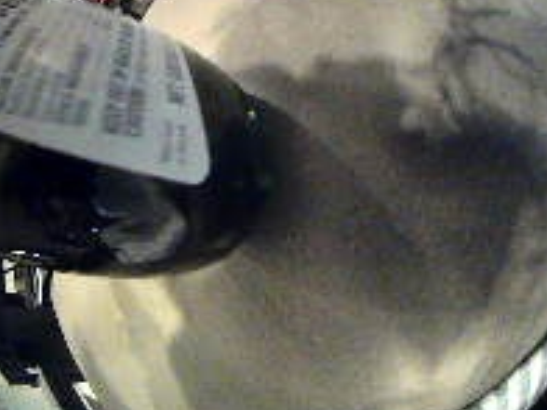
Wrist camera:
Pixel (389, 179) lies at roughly 60mm from the camera.
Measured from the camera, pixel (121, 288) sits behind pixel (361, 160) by 54mm.
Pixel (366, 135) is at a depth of 62mm.
